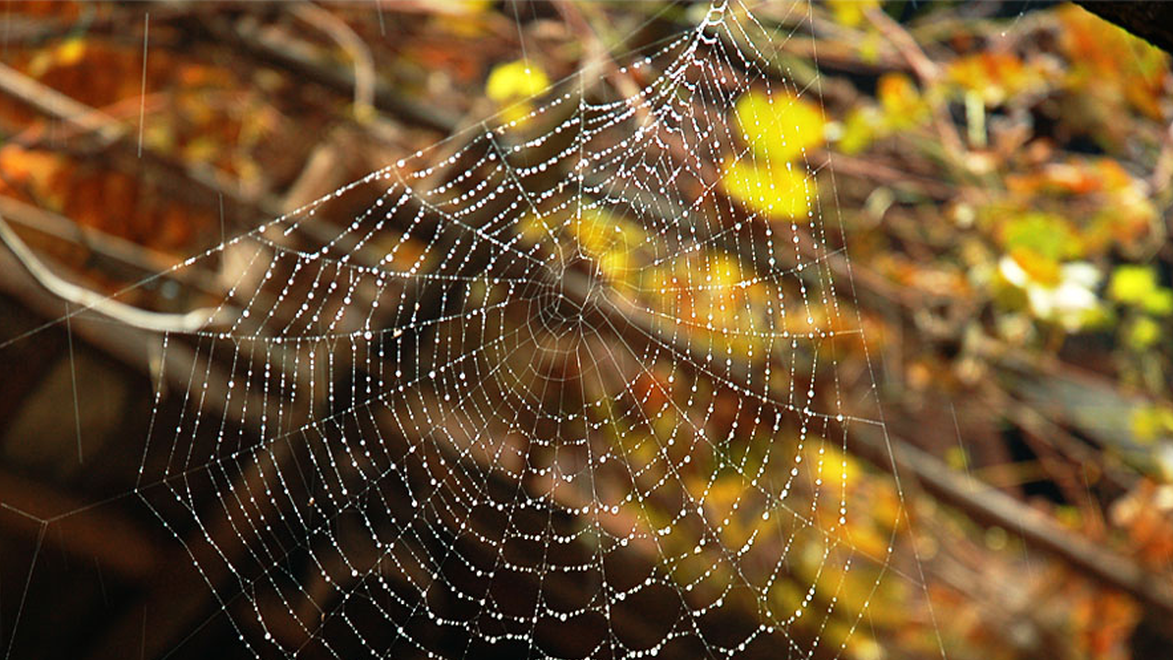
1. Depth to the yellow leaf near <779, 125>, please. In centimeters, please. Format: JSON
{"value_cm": 79.8}
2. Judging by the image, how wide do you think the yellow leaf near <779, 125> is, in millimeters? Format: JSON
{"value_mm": 50}
